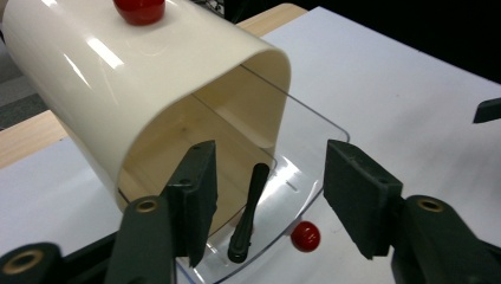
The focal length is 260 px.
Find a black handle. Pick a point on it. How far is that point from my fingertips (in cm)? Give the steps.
Where the fingertips would meet: at (272, 159), depth ~ 11.4 cm
Black handle: at (248, 215), depth ~ 17.8 cm
Forward = object depth - fingertip depth = 17.8 - 11.4 = 6.4 cm
Right of the fingertips ~ -1.1 cm
Down from the fingertips ~ 4.4 cm
Distance = sqrt(forward**2 + right**2 + down**2) = sqrt(6.4**2 + (-1.1)**2 + 4.4**2) = 7.8 cm
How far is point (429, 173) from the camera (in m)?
0.340
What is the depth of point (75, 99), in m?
0.120
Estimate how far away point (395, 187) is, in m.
0.070
